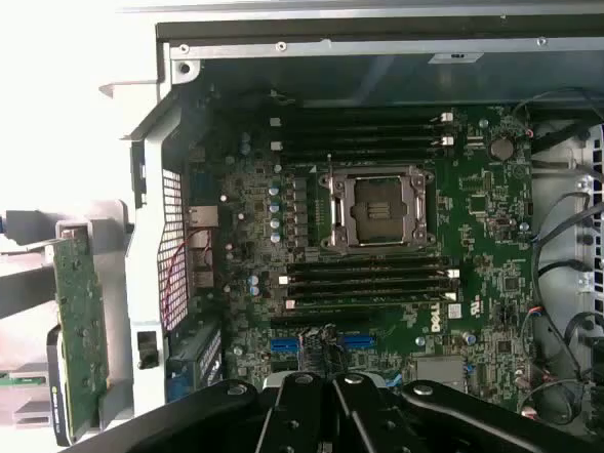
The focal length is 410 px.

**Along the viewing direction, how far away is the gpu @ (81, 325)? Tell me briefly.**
12.4 in or so.

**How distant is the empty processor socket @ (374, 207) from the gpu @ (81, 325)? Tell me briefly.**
About 10.2 in.

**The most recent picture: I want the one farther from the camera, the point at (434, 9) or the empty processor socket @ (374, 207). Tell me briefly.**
the empty processor socket @ (374, 207)

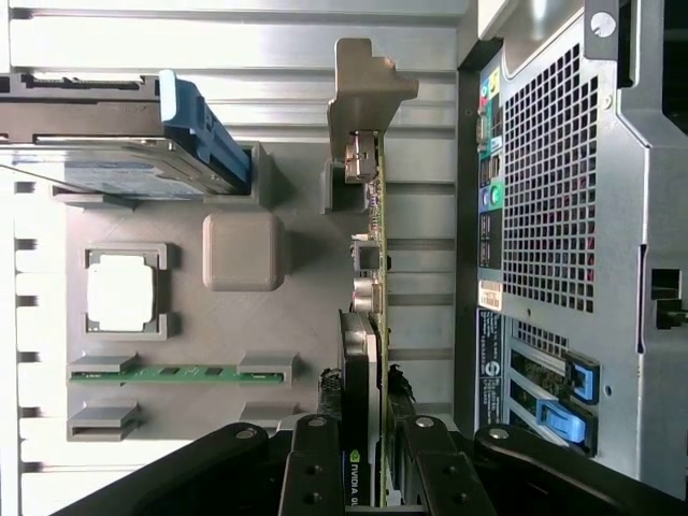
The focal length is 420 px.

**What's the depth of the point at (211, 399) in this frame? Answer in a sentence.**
Its depth is about 11.7 in.

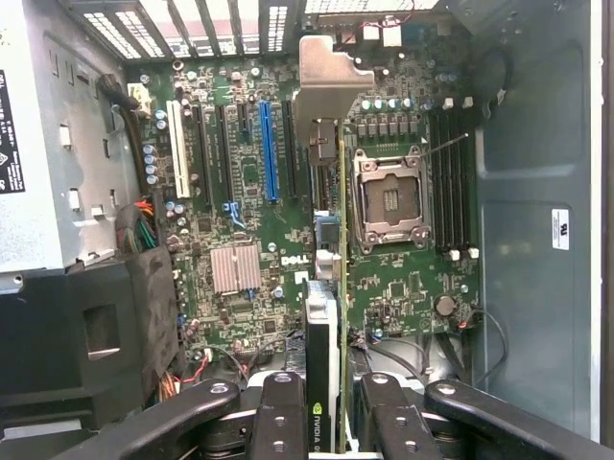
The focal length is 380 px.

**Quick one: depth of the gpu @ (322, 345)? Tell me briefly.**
Estimated at 4.8 in.

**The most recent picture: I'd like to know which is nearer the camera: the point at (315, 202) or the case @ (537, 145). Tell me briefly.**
The case @ (537, 145), by the look of it.

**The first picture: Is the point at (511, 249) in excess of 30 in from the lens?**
No.

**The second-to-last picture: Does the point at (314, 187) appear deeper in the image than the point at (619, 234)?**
Yes.

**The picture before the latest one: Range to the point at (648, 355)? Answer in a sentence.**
I'd estimate 5.4 in.

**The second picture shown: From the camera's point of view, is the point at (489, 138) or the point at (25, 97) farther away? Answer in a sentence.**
The point at (489, 138) is further away.

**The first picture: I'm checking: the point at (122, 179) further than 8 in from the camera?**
Yes.

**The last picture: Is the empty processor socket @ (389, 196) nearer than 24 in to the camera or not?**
Yes.

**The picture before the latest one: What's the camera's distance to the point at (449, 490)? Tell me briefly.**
Close to 3.0 in.

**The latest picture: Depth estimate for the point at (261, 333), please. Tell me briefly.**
14.8 in from the camera.

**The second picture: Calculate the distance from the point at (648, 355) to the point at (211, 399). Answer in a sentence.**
The distance is about 10.2 in.

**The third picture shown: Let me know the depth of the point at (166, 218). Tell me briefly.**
Somewhere near 13.8 in.

